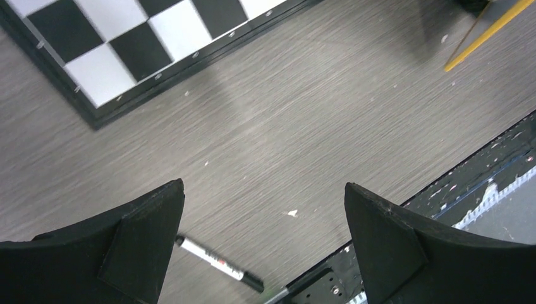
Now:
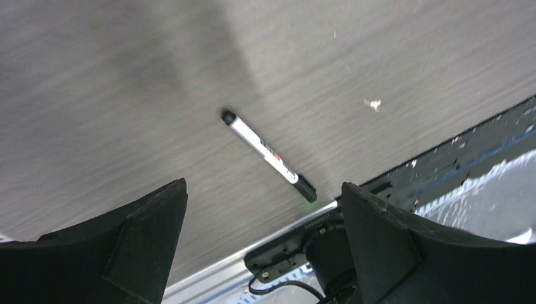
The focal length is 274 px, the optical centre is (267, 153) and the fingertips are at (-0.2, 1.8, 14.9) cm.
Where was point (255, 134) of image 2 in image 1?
[201, 248]
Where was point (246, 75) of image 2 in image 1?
[187, 211]
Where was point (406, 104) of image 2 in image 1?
[318, 208]
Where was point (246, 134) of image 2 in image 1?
[194, 249]
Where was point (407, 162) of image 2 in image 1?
[340, 249]
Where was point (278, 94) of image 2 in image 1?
[213, 219]
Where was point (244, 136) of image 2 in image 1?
[193, 251]
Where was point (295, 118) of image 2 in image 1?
[231, 231]
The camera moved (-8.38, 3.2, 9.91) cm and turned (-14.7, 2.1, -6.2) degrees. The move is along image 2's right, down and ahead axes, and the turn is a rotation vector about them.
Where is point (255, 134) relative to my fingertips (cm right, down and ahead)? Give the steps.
Same point in image 1: (201, 248)
Lens distortion: small
Corrected for the turn = (201, 248) rotated by (14.7, -2.1, 6.2) degrees = (188, 167)
Disparity in x = 188 − 255 = -67 px
Pixels from centre = 188 − 267 = -79 px
Depth = (focal length × move right − pixels from centre × move ahead) / disparity = (274 × (-8.38) − (-79) × 9.91) / (-67) = (-2296.12 − (-782.89)) / (-67) = -1513.23 / (-67) = 22.6 cm
Right of the camera = (x − centre x) × depth / focal length = (255 − 267) × 22.6 / 274 = -1.0 cm
Down from the camera = (y − centre y) × depth / focal length = (134 − 153) × 22.6 / 274 = -1.6 cm
Offset = (right, down, depth) − fingertips = (-1.0, -1.6, 22.6) − (-0.2, 1.8, 14.9) = (-0.8, -3.4, 7.7) cm
Between the fingers? no
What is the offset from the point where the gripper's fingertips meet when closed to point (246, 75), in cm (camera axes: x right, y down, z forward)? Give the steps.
Same point in image 1: (187, 211)
Lens distortion: small
Corrected for the turn = (187, 211) rotated by (14.7, -2.1, 6.2) degrees = (175, 131)
Disparity in x = 175 − 246 = -71 px
Pixels from centre = 175 − 267 = -92 px
Depth = (focal length × move right − pixels from centre × move ahead) / disparity = (274 × (-8.38) − (-92) × 9.91) / (-71) = (-2296.12 − (-911.72)) / (-71) = -1384.4 / (-71) = 19.5 cm
Right of the camera = (x − centre x) × depth / focal length = (246 − 267) × 19.5 / 274 = -1.5 cm
Down from the camera = (y − centre y) × depth / focal length = (75 − 153) × 19.5 / 274 = -5.6 cm
Offset = (right, down, depth) − fingertips = (-1.5, -5.6, 19.5) − (-0.2, 1.8, 14.9) = (-1.3, -7.4, 4.6) cm
Between the fingers? no
